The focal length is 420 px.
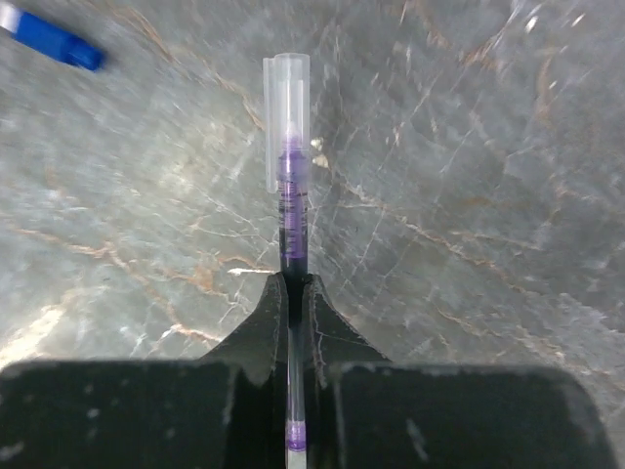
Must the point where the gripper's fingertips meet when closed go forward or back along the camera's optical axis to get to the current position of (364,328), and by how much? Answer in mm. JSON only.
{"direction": "forward", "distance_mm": 35}

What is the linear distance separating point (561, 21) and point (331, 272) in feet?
0.416

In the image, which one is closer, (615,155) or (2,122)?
(615,155)

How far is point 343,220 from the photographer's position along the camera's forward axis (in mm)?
176

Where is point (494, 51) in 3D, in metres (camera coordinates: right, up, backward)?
(0.068, 0.068, -0.158)

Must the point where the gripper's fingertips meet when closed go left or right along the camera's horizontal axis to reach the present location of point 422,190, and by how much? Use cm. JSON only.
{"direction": "right", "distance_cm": 4.9}

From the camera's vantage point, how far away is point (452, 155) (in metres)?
0.167

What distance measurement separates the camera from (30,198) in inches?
7.40

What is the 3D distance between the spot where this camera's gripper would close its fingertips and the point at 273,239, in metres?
0.036

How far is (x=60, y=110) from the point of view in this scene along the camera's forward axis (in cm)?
17.9

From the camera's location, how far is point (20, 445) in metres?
0.030

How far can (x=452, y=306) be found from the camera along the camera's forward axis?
178mm

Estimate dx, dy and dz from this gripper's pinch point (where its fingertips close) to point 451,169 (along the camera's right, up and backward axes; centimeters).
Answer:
(6.0, 4.3, -1.8)

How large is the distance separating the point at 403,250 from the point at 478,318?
4.3 centimetres

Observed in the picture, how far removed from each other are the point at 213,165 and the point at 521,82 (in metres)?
0.125

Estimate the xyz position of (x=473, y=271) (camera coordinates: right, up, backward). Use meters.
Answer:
(0.066, -0.015, -0.174)

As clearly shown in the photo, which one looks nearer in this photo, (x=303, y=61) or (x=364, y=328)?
(x=303, y=61)

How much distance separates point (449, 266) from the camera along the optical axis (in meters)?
0.175

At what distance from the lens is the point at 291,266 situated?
5.62 inches

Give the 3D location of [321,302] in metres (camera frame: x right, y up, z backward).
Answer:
(0.002, -0.018, -0.113)

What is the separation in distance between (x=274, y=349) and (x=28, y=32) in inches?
6.53

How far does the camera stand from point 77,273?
193 mm

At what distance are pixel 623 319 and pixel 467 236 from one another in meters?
0.072

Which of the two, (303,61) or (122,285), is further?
(122,285)

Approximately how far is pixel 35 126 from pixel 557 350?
0.243 m
